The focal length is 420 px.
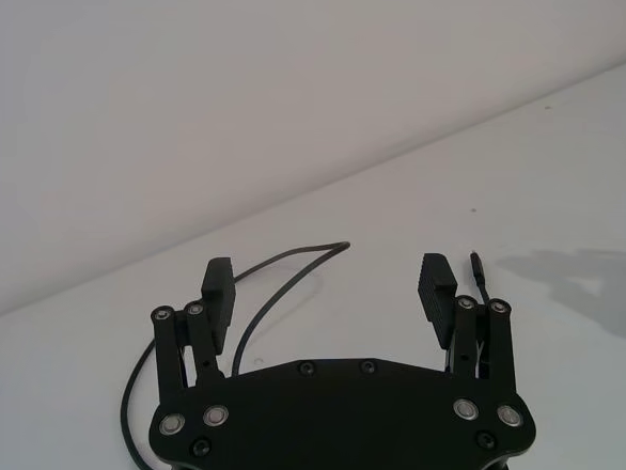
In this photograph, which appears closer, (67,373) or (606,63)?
(67,373)

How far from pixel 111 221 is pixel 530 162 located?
1.611ft

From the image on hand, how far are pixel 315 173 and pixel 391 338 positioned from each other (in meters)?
0.265

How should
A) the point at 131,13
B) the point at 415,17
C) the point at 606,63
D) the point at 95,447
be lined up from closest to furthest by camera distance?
the point at 95,447, the point at 131,13, the point at 415,17, the point at 606,63

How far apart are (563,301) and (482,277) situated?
0.062 metres

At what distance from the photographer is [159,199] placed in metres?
0.451

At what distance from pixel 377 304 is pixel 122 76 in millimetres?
300

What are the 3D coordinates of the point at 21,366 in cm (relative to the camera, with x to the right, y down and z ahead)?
(-23.9, 10.8, 34.3)

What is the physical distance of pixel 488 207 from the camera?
0.445 metres

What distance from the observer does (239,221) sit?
0.467 m

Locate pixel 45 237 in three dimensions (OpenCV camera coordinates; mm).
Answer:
(-268, 3, 419)

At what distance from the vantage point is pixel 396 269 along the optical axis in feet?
1.234

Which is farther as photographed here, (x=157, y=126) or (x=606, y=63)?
(x=606, y=63)

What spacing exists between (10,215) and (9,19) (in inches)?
6.76

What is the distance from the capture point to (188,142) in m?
0.433

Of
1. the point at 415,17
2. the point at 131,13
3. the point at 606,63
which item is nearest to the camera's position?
the point at 131,13

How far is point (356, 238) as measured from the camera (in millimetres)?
420

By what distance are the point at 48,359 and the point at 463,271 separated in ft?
1.162

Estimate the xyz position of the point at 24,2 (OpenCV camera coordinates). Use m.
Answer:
(-0.221, -0.178, 0.321)

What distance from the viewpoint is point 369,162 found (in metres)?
0.554

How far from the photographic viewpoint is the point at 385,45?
18.60 inches

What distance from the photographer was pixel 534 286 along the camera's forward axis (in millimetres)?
341
